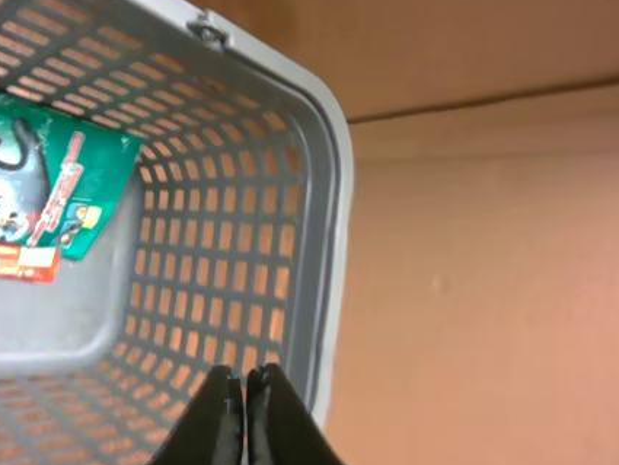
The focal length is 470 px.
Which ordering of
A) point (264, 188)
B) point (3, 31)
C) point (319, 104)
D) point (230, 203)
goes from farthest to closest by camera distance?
point (230, 203) → point (264, 188) → point (319, 104) → point (3, 31)

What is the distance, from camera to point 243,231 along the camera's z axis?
42.2cm

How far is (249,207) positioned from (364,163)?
14.84 inches

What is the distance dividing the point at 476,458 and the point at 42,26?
58.6cm

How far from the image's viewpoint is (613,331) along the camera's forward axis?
520mm

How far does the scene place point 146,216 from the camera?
0.497 metres

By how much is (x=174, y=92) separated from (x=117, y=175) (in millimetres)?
149

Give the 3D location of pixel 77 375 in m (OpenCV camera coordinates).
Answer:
(-0.221, 0.137, 0.429)

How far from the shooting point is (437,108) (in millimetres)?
647

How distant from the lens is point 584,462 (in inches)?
19.76

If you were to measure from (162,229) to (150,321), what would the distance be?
0.096m

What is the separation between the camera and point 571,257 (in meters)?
0.560

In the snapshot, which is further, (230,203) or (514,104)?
(514,104)

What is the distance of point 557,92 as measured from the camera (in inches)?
22.17

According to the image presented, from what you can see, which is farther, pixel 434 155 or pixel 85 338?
pixel 434 155

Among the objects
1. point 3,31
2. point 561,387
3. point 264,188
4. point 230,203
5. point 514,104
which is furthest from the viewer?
point 514,104

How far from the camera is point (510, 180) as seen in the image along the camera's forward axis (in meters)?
0.621

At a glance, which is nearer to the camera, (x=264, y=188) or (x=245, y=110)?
(x=245, y=110)

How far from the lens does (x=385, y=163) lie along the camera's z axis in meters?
0.738

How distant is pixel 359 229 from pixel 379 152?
0.396 ft

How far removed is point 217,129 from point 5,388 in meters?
0.283

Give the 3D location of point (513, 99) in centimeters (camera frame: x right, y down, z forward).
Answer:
(24.1, -15.9, 59.4)

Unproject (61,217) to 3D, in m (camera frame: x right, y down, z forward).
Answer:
(-0.227, -0.013, 0.408)
